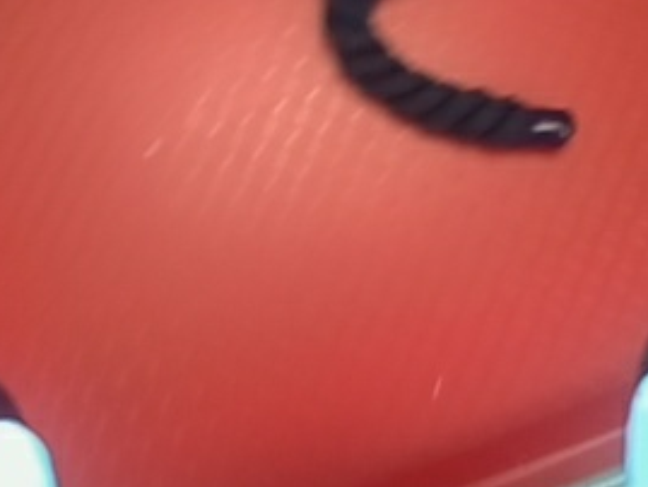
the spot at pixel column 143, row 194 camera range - 0.269 metres
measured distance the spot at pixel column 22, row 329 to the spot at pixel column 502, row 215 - 0.164 metres
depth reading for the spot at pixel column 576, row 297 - 0.266 metres
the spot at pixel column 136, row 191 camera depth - 0.269 metres
